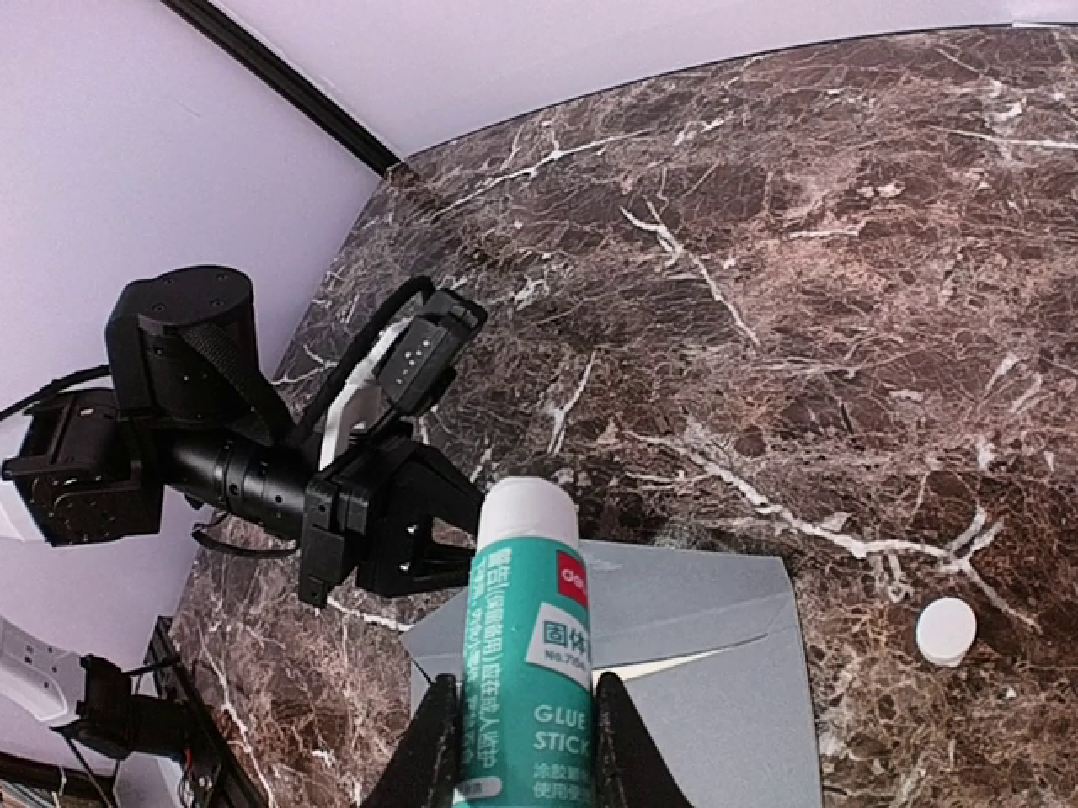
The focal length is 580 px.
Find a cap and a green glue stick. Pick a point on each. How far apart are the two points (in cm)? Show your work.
Cap: at (522, 505), depth ≈ 11.2 cm
Green glue stick: at (526, 731), depth ≈ 7.5 cm
Gap across the image ≈ 2.8 cm
Depth gap = 11.2 - 7.5 = 3.7 cm
Distance = sqrt(gap across the image^2 + depth gap^2) = sqrt(2.8^2 + 3.7^2) = 4.6 cm
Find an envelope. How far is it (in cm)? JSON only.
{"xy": [698, 630], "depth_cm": 24.1}
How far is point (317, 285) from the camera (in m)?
0.77
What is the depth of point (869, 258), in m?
0.26
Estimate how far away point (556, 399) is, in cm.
36.2
